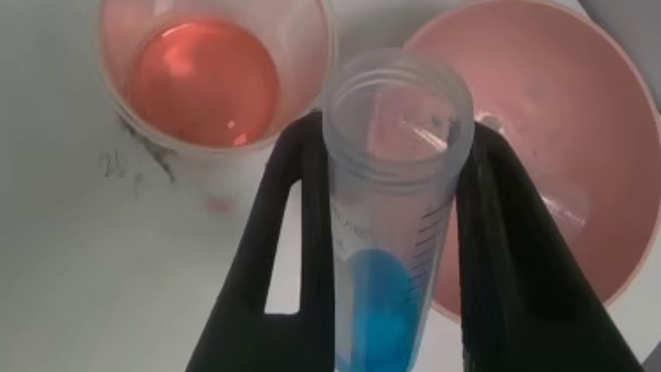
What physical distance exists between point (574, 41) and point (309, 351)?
0.240 m

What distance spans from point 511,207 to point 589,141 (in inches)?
8.72

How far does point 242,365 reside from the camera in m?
0.075

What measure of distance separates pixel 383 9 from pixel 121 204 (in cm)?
17.0

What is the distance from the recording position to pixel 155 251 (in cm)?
27.7

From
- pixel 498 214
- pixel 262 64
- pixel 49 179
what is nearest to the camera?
pixel 498 214

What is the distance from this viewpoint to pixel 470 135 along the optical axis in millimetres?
112

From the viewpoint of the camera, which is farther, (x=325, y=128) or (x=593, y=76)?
(x=593, y=76)

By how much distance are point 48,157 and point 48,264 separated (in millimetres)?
49

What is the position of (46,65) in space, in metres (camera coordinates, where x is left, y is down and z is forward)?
(0.133, -0.056, 0.266)

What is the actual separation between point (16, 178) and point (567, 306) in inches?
10.01

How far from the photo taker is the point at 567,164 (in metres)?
0.303

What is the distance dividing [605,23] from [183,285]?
0.942ft

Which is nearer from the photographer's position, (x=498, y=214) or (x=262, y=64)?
(x=498, y=214)

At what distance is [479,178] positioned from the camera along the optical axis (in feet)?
0.344

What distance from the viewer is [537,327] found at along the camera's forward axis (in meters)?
0.077

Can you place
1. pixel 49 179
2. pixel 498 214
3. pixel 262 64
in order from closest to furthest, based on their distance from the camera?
pixel 498 214 < pixel 49 179 < pixel 262 64

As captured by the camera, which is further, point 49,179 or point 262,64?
point 262,64

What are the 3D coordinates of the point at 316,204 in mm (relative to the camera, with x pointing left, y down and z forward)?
(2, 3, 106)

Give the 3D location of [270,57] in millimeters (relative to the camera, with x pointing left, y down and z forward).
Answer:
(30, -66, 290)

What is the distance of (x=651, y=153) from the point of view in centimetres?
26.9

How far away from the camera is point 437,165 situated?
0.109 metres

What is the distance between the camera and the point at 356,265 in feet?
0.433
